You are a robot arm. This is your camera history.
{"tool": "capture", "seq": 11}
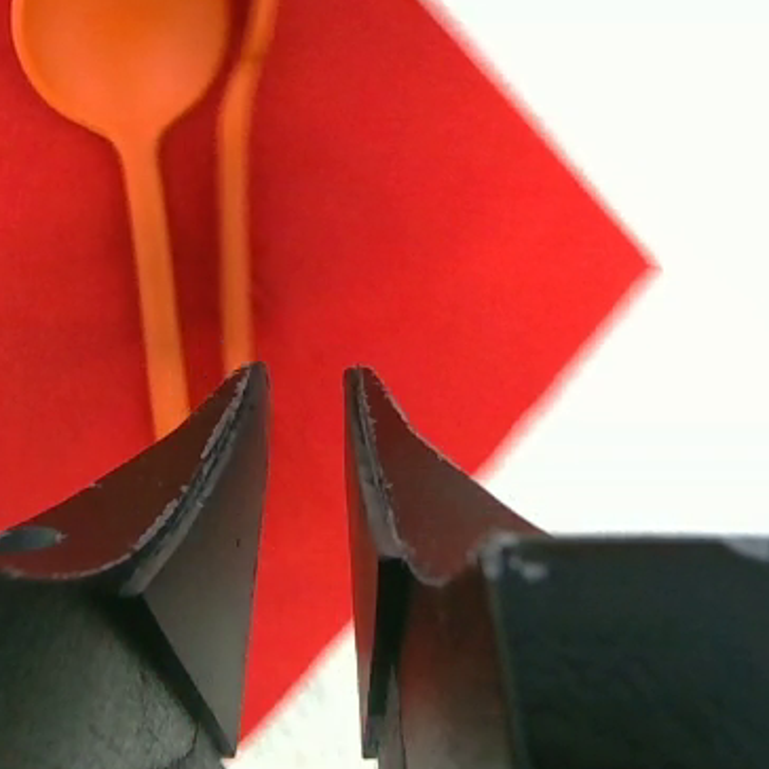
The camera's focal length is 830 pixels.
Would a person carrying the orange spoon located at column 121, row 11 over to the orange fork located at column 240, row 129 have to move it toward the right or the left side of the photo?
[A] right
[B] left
A
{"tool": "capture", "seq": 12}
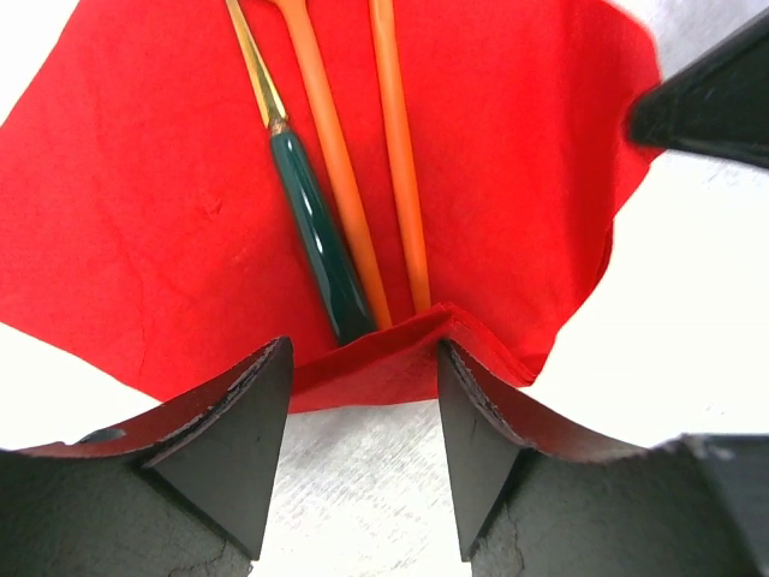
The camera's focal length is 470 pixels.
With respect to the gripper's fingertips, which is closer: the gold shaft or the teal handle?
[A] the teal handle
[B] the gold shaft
A
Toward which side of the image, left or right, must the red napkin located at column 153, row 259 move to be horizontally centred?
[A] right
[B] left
A
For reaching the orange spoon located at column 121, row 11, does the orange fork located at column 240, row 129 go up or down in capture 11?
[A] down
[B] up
B
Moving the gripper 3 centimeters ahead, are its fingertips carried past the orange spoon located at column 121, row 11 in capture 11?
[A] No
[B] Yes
A
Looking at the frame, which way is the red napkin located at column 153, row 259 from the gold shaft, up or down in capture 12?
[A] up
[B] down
B
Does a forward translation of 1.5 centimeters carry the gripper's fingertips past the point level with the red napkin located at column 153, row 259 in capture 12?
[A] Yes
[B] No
B
